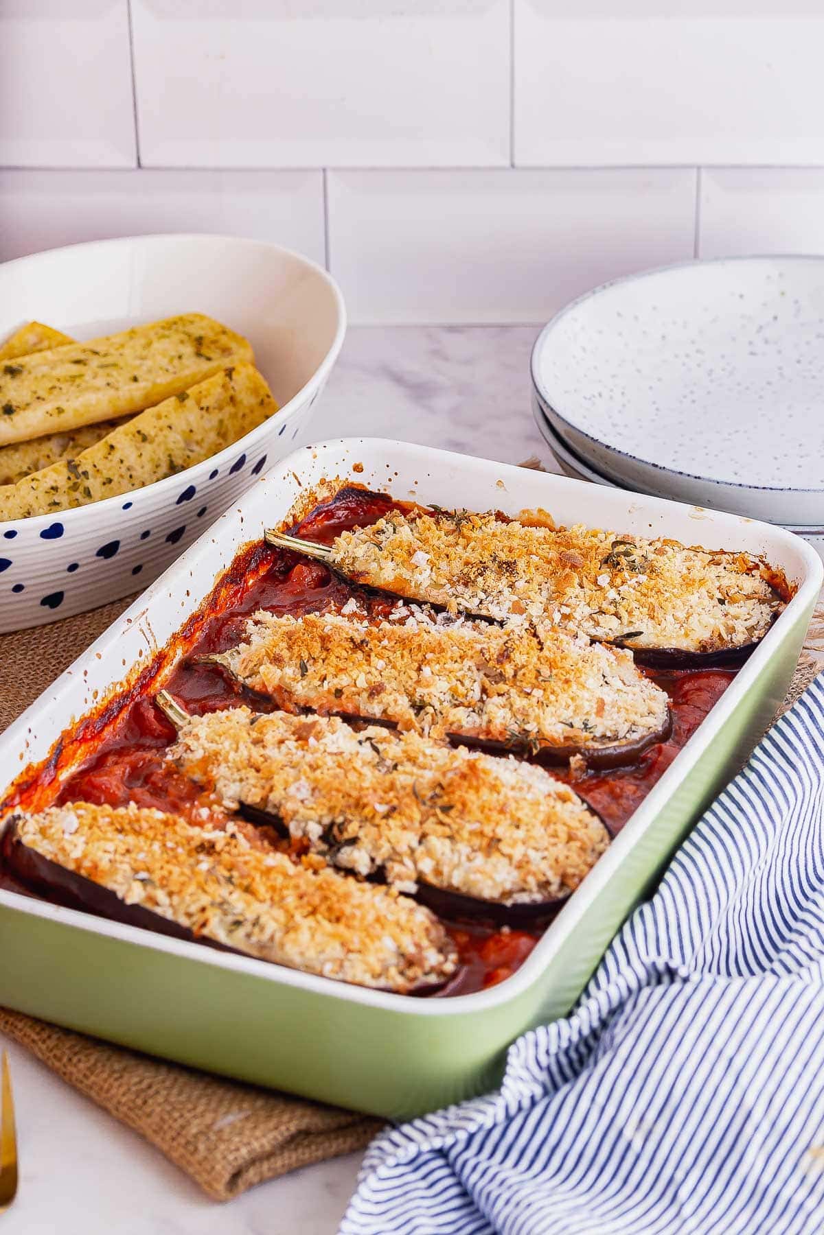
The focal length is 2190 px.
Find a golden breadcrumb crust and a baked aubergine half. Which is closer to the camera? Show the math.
Golden breadcrumb crust: pixel (245, 895), depth ≈ 69.5 cm
Baked aubergine half: pixel (566, 580), depth ≈ 83.8 cm
Compare the depths: 69.5 < 83.8
Closer to the camera: golden breadcrumb crust
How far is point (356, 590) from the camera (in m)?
0.86
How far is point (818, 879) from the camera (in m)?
0.78
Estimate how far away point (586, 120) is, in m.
1.10
